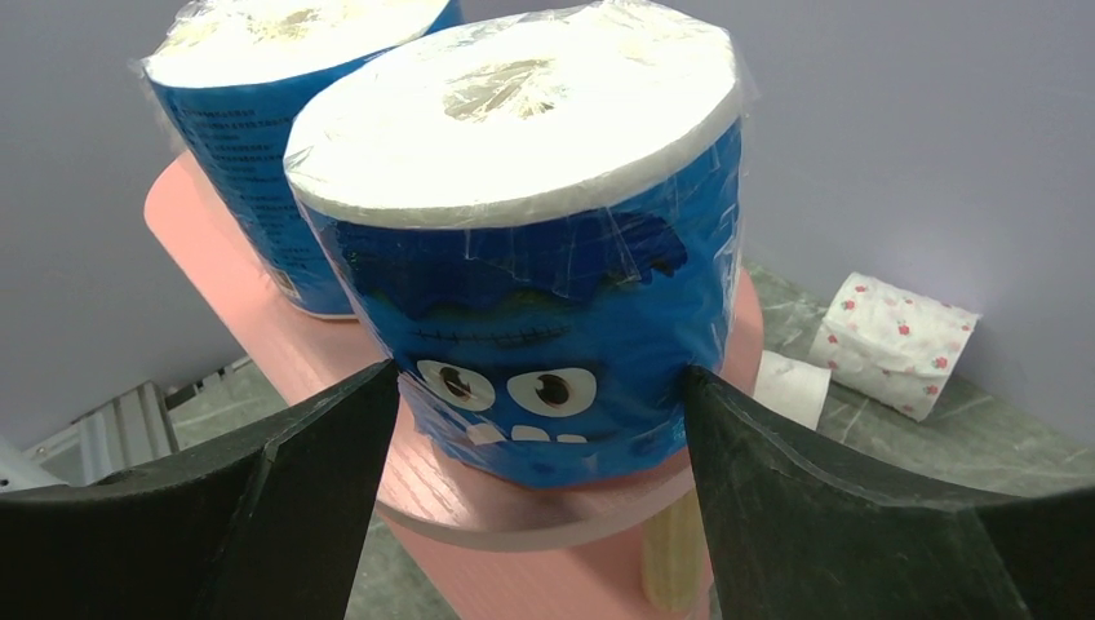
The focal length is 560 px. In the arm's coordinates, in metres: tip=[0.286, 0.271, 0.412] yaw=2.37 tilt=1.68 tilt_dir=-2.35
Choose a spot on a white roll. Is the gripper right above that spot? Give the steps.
White roll: pixel (789, 388)
Going straight down, the gripper lands at: (536, 377)
Gap right in the picture ≈ 0.168 m
Gap up in the picture ≈ 0.211 m
Picture right, in the arm's axes = (cos(yaw), sin(yaw)) = (cos(2.37), sin(2.37)) = (-0.717, 0.697)
Picture up, in the arm's axes = (-sin(yaw), cos(yaw)) = (-0.697, -0.717)
Move = gap right × picture right + gap up × picture up = 0.168 × (-0.717, 0.697) + 0.211 × (-0.697, -0.717) = (-0.268, -0.034) m
New position = tip + move = (0.286, 0.271) + (-0.268, -0.034) = (0.018, 0.237) m
Length of the move = √((-0.268)² + (-0.034)²) = 0.270 m
Lined up (within 0.02 m)? 0.270 ≥ 0.02, so no
